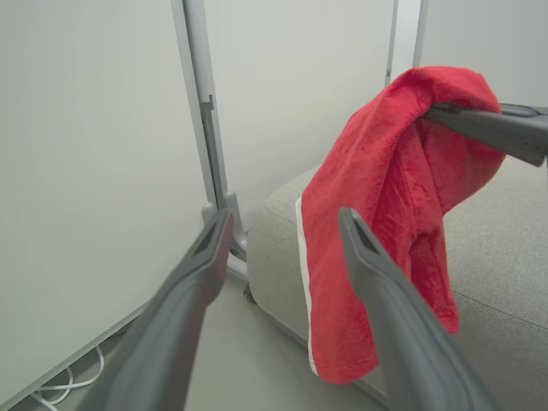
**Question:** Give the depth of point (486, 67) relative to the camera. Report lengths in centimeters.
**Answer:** Point (486, 67) sits about 103.8 centimeters away.

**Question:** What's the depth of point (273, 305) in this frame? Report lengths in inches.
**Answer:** The camera is 21.4 inches from point (273, 305).

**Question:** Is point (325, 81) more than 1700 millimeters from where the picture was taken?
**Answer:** No

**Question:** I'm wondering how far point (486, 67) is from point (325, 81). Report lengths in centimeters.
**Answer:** Just about 69.2 centimeters.

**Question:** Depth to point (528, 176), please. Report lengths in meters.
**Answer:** Approximately 0.472 meters.

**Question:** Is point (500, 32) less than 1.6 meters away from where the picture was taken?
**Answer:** Yes

